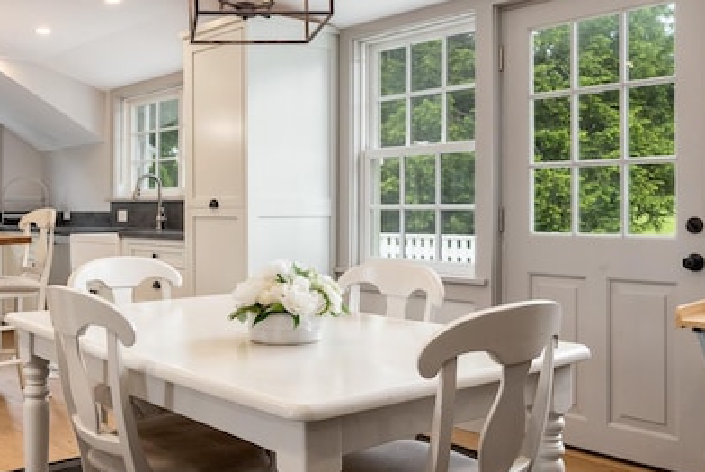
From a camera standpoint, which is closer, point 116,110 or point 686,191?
point 686,191

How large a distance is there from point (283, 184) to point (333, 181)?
370 millimetres

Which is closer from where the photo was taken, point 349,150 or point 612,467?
point 612,467

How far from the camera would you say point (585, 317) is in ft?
11.5

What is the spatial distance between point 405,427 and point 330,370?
20 cm

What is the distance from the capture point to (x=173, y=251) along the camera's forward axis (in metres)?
4.81

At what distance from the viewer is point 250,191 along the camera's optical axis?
4.06 m

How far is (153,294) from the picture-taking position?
480 centimetres

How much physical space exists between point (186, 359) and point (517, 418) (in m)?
0.72

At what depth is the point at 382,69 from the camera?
4.37 meters

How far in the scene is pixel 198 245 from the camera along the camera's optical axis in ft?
14.4

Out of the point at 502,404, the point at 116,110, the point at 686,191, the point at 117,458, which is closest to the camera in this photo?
the point at 502,404

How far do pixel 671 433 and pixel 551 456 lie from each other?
1541 millimetres

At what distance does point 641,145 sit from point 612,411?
3.68 ft

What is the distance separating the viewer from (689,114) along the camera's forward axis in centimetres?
318

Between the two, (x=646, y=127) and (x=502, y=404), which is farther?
(x=646, y=127)

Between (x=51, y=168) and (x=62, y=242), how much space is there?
5.24 feet

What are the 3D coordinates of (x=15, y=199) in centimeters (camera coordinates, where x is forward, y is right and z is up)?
(734, -331, 36)

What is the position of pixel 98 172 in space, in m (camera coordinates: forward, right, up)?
(6.68, -2.25, 0.57)

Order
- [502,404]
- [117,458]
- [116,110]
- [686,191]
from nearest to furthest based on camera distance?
[502,404]
[117,458]
[686,191]
[116,110]

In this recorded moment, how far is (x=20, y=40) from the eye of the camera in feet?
17.6

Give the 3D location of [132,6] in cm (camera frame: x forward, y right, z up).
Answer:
(453, -132, 137)

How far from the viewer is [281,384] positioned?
1.51 meters
